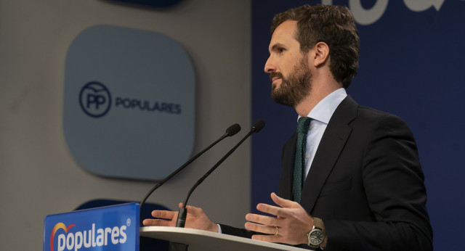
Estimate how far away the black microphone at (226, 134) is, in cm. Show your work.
Edges: (140, 214), (236, 123)
Real size parallel to the image plane ≈ 31.4 cm
Size in pixels = √((236 − 140)² + (214 − 123)²) = 132 px
Focal length ≈ 2340 px
Distance from the camera = focal length × real size / size in pixels = 2340 × 31.4 / 132 = 556.6 cm
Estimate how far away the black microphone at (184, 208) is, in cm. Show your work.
Edges: (260, 120), (175, 226)
Real size parallel to the image plane ≈ 30.6 cm
Size in pixels = √((260 − 175)² + (226 − 120)²) = 136 px
Distance from the camera = focal length × real size / size in pixels = 2340 × 30.6 / 136 = 526.5 cm
